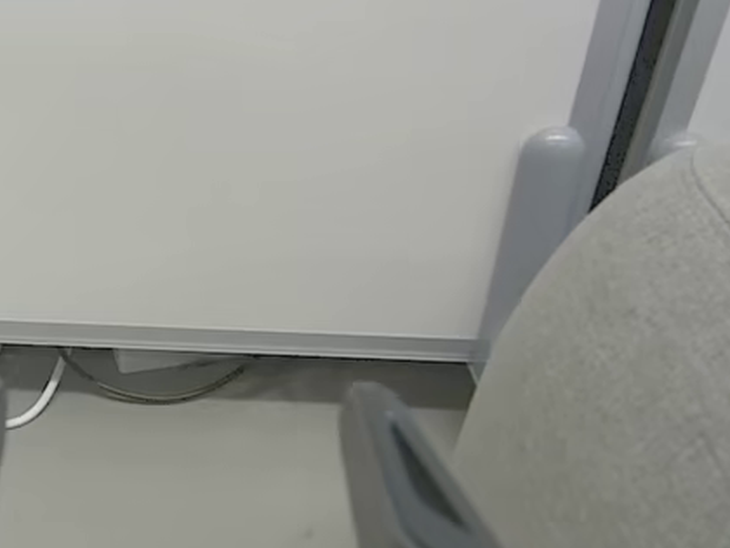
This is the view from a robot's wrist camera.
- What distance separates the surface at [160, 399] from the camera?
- ~67.5 cm
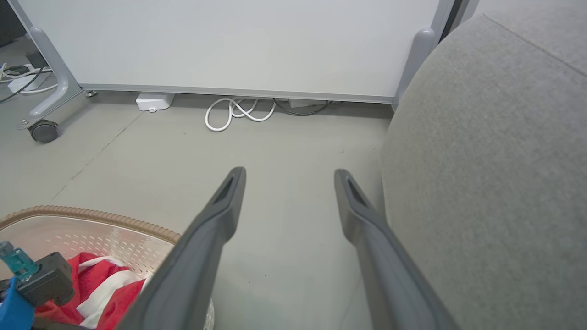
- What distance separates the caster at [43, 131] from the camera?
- ~57.5 cm
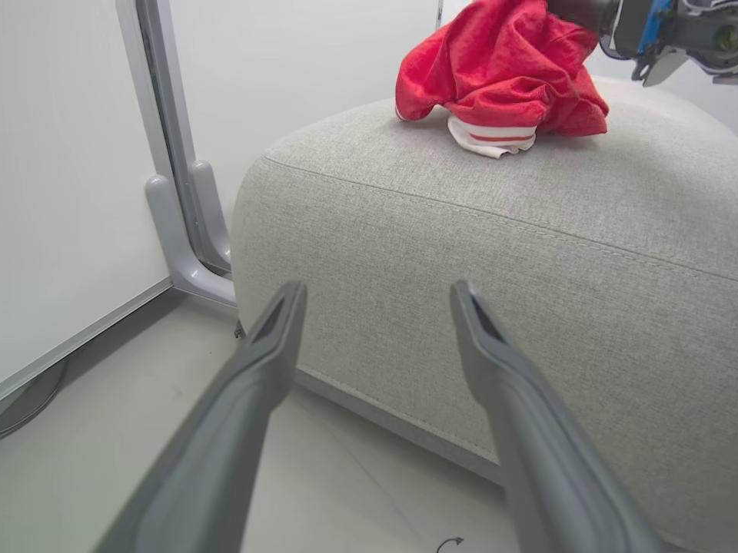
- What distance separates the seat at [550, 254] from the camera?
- ~24.6 cm
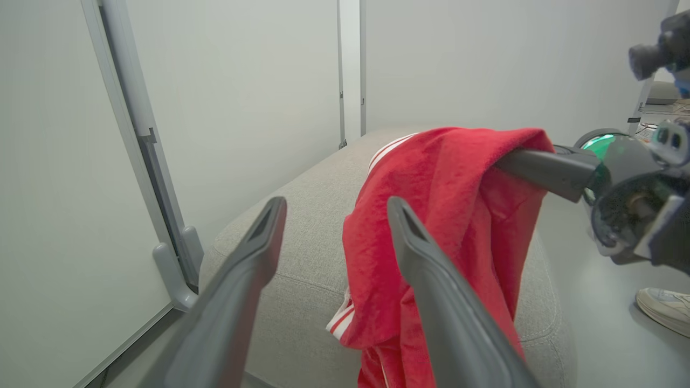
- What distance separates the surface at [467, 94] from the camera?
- ~114.9 cm
